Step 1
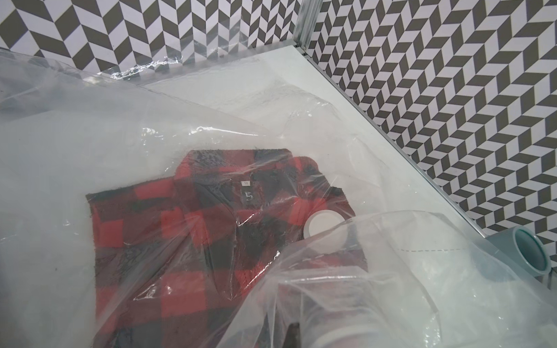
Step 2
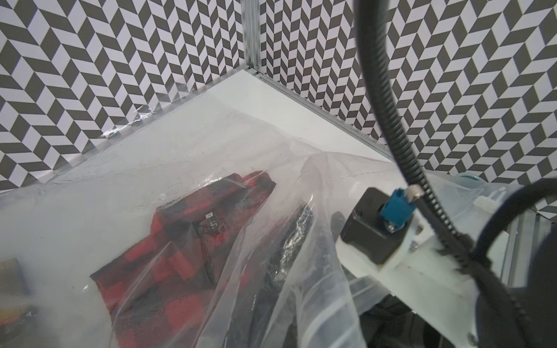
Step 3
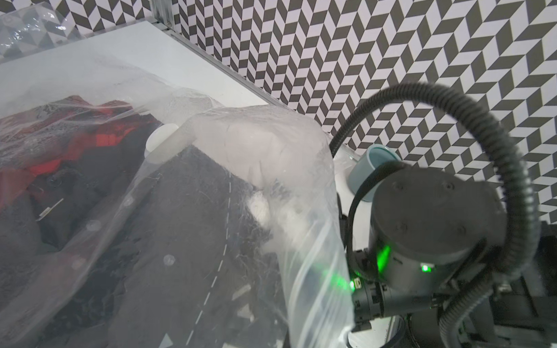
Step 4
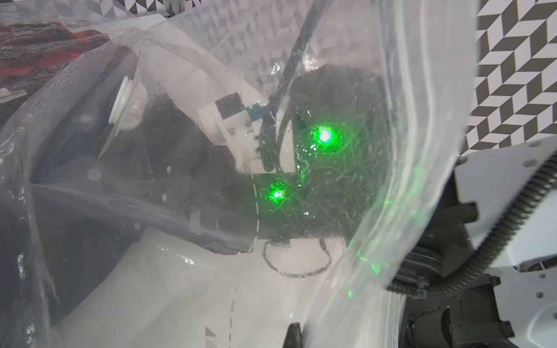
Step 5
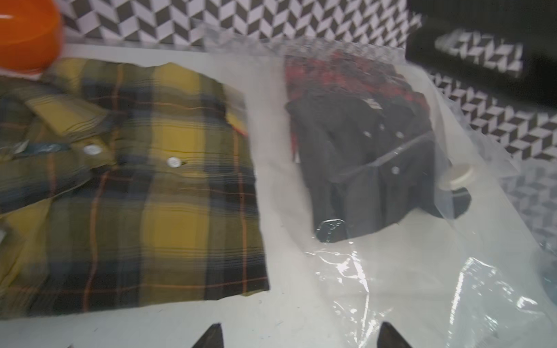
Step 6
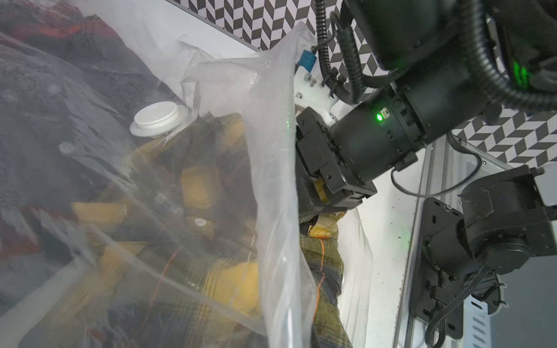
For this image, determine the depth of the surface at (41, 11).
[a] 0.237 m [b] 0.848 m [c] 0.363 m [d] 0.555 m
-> c
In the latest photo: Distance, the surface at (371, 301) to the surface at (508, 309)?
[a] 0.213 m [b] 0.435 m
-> a
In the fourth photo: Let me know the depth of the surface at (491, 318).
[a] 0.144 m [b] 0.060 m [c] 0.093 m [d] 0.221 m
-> d
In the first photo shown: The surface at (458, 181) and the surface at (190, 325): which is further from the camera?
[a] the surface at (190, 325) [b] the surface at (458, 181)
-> b
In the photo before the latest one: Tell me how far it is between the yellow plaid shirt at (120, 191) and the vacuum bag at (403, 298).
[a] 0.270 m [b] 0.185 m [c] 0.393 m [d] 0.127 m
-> c
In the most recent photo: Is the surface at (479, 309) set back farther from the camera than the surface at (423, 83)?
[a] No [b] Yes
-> b
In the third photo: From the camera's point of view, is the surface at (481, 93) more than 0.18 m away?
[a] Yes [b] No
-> a
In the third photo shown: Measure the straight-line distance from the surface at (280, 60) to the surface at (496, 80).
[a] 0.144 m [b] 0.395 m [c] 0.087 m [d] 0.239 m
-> b
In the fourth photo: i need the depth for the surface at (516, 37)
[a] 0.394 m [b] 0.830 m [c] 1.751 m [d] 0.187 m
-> a
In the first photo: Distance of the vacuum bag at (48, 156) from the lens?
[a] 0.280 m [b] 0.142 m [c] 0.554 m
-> a
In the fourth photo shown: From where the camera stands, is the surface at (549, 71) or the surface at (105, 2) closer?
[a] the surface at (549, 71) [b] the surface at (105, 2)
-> a
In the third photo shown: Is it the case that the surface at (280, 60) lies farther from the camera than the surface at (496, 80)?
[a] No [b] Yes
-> b
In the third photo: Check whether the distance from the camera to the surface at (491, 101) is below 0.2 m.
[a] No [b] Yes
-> a
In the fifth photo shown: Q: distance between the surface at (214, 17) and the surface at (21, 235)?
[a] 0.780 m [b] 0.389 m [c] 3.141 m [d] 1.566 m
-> b
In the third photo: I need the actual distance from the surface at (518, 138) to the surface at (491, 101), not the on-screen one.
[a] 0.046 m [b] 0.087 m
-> b
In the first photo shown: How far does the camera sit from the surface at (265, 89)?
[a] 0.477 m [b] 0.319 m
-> a
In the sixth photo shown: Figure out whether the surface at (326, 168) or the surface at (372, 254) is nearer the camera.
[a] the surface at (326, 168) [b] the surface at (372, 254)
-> a
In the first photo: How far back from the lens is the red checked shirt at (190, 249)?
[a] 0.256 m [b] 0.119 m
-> a
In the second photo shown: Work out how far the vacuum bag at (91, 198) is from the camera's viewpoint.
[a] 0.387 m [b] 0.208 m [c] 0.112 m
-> a
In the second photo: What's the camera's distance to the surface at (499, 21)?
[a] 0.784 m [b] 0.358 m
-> b
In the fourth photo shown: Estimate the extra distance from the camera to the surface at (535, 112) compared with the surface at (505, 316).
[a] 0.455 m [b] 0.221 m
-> b
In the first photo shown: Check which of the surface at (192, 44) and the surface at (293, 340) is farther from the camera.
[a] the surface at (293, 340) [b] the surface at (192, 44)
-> b
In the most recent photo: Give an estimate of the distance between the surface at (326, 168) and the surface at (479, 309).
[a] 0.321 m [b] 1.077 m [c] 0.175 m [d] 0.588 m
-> a
